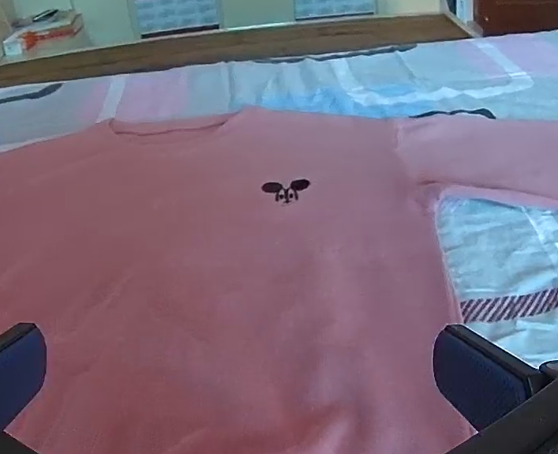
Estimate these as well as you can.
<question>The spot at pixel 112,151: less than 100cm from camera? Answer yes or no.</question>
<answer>Yes.</answer>
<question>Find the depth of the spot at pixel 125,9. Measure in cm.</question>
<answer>~257.7cm.</answer>
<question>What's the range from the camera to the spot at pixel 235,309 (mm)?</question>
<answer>~411mm.</answer>
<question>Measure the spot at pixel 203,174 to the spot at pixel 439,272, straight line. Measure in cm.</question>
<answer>~25.2cm.</answer>
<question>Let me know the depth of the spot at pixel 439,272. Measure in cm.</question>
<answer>~42.2cm.</answer>
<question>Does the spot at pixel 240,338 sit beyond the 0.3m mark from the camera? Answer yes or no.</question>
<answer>Yes.</answer>
